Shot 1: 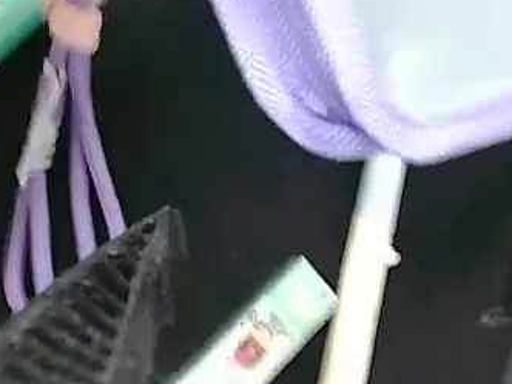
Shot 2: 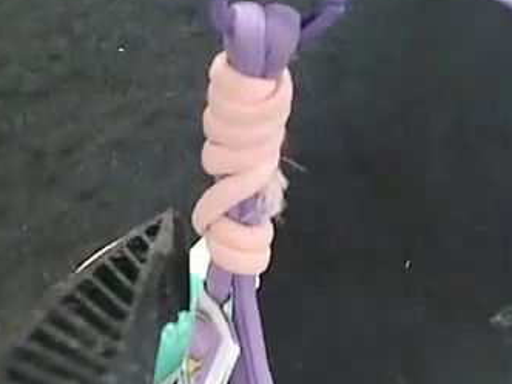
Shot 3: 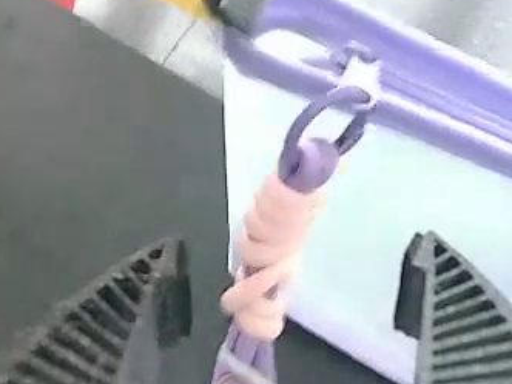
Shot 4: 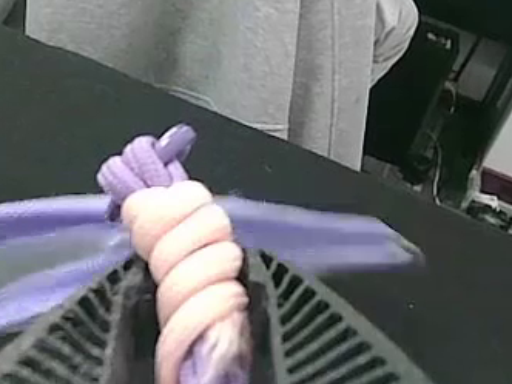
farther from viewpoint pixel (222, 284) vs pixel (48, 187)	pixel (48, 187)
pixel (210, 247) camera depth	124 mm
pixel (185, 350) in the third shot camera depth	307 mm
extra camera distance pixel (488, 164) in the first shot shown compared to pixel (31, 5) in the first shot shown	56 mm
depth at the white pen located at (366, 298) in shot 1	224 mm
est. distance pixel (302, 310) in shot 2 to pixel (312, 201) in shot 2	34 mm
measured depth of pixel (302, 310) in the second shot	200 mm
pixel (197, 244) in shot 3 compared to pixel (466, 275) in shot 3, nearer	pixel (466, 275) in shot 3
